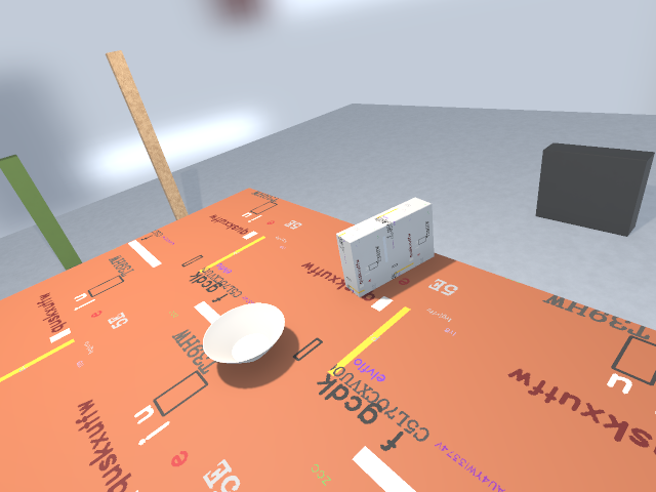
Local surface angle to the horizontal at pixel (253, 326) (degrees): 46
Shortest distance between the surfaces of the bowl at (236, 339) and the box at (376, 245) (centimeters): 12
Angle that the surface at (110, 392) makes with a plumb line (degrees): 90
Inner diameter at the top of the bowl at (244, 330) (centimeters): 11
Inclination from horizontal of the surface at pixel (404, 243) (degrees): 90
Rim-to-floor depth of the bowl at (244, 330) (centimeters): 3
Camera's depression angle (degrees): 31
